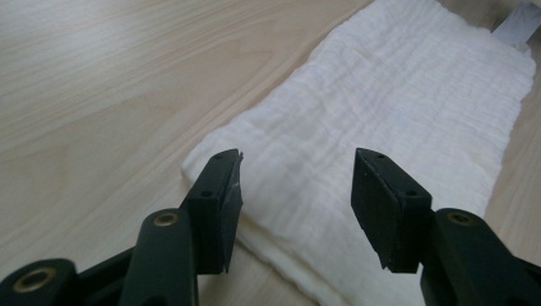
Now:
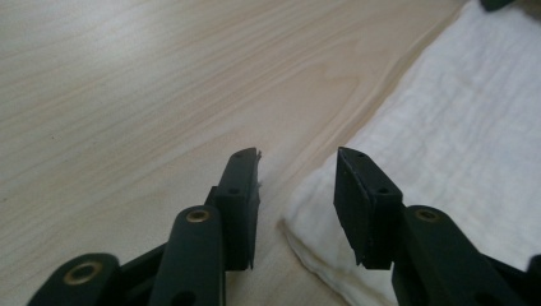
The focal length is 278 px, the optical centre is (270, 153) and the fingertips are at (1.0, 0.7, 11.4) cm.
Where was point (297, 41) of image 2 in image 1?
[218, 20]
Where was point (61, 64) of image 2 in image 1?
out of view
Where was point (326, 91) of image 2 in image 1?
[239, 62]
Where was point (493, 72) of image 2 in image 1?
[396, 48]
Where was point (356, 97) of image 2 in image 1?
[267, 68]
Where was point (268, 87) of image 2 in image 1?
[183, 58]
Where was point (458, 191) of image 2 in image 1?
[349, 146]
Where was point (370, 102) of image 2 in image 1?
[279, 72]
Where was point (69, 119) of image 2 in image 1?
out of view
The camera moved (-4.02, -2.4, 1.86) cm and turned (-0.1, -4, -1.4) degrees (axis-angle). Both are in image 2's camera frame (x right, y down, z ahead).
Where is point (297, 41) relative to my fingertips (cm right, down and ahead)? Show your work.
Same point in image 1: (218, 20)
Lens distortion: small
With the camera's turn undone = (218, 20) rotated by (0.1, 4, 1.4) degrees = (241, 20)
Parallax in x = 241 − 297 = -56 px
Pixels from centre = 241 − 270 = -29 px
Depth = (focal length × move right − pixels from centre × move ahead) ÷ parallax = (278 × (-4.02) − (-29) × 1.86) ÷ (-56) = (-1117.56 − (-53.94)) ÷ (-56) = -1063.62 ÷ (-56) = 19.0 cm
Right of the camera = (x − centre x) × depth ÷ focal length = (297 − 270) × 19.0 ÷ 278 = 1.8 cm
Down from the camera = (y − centre y) × depth ÷ focal length = (41 − 153) × 19.0 ÷ 278 = -7.7 cm
From the fingertips = (right, down, depth) − fingertips = (1.8, -7.7, 19.0) − (1.0, 0.7, 11.4) = (0.8, -8.4, 7.6) cm
Would closing now pinch that exact spot? no
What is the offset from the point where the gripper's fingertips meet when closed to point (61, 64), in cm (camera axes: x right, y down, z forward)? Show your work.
Same point in image 1: out of view, so can't triangulate
Depth by eye ≈ 14.5 cm
Right of the camera = (x − centre x) × depth ÷ focal length = (61 − 270) × 14.5 ÷ 278 = -10.9 cm
Down from the camera = (y − centre y) × depth ÷ focal length = (64 − 153) × 14.5 ÷ 278 = -4.6 cm
From the fingertips = (right, down, depth) − fingertips = (-10.9, -4.6, 14.5) − (1.0, 0.7, 11.4) = (-11.9, -5.3, 3.1) cm
Would closing now pinch that exact spot? no
